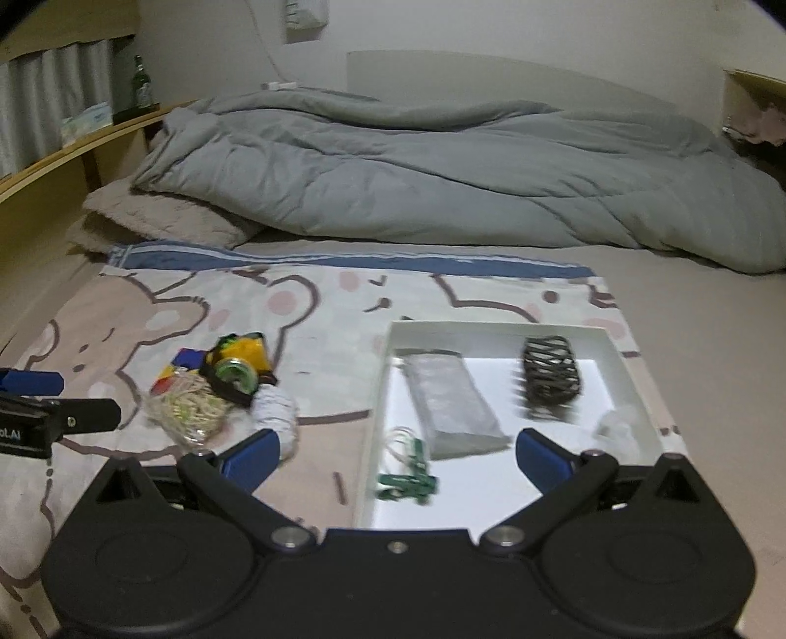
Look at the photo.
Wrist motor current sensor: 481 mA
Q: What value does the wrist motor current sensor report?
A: The wrist motor current sensor reports 481 mA.
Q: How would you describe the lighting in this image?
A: Dim indoor lighting
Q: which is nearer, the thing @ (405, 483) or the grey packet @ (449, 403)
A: thing @ (405, 483)
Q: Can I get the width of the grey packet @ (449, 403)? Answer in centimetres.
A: 6.9
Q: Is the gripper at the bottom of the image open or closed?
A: The gripper is open.
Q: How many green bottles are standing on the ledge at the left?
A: One bottle
